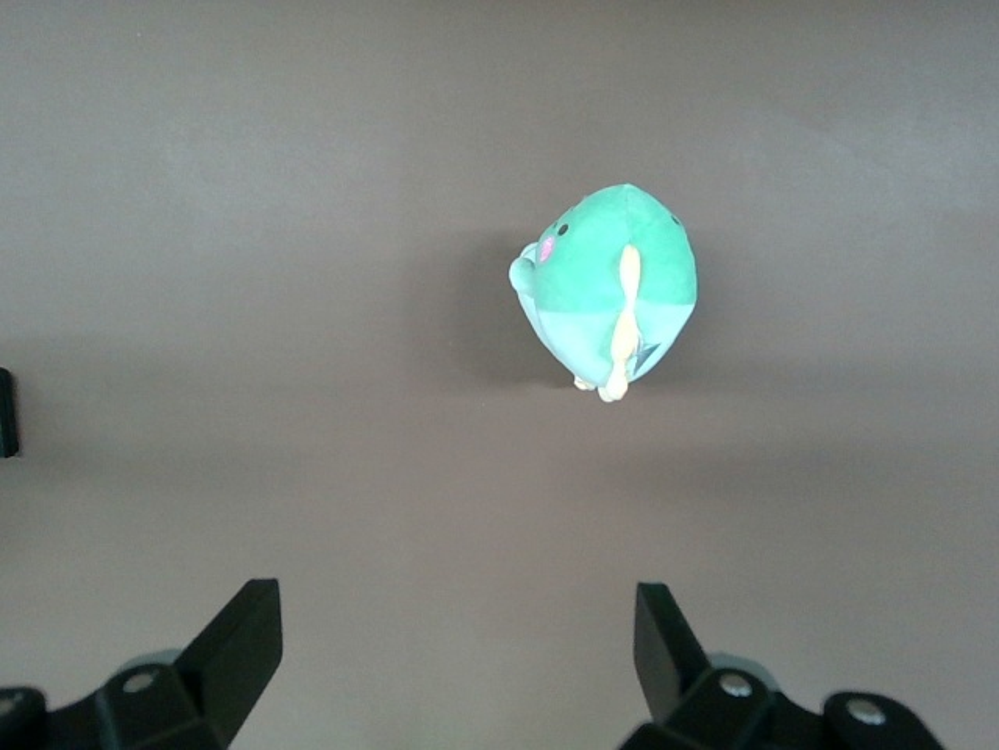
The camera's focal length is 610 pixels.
[request] How far do the fingertips need to slide left or right to match up with the green plush dinosaur?
[A] right 7.1 cm
[B] left 7.1 cm
[reply] [A] right 7.1 cm
[request] Compute the depth of the green plush dinosaur in camera coordinates.
[A] 17.1 cm
[B] 35.1 cm
[C] 72.0 cm
[reply] [B] 35.1 cm
[request] In the eye-in-hand camera, how far vertically is the green plush dinosaur from the gripper's approach line?
[A] down 9.1 cm
[B] up 9.1 cm
[reply] [B] up 9.1 cm
